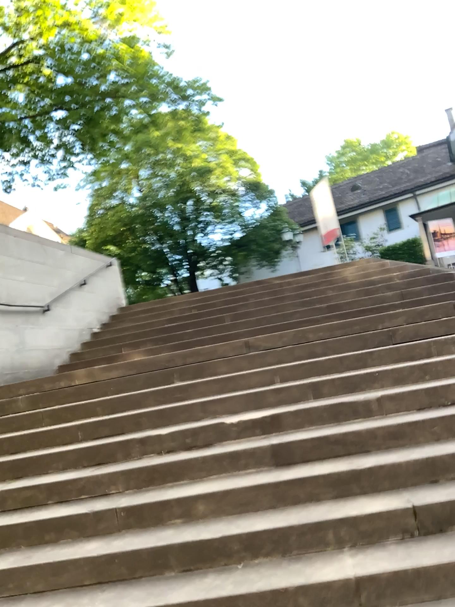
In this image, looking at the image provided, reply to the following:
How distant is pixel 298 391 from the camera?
13.1 ft

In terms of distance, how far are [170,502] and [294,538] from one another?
821mm

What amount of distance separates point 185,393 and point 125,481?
3.72 feet

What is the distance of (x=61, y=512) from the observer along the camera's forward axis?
305cm

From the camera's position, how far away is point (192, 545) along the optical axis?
2.64 metres

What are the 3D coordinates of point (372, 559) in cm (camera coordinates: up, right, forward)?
(-120, 66, 231)

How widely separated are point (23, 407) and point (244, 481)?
2.44 metres

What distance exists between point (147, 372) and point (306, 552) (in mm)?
2703

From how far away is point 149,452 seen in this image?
3564 millimetres

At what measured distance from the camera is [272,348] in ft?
15.7

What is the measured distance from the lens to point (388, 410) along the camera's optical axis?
3473 millimetres

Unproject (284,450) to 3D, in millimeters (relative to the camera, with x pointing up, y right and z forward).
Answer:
(-994, 376, 3285)

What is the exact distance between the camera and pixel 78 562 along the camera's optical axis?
106 inches

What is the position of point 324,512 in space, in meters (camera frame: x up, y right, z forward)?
(-1.12, 0.51, 2.65)

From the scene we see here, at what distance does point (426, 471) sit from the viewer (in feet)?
9.22

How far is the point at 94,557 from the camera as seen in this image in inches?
106
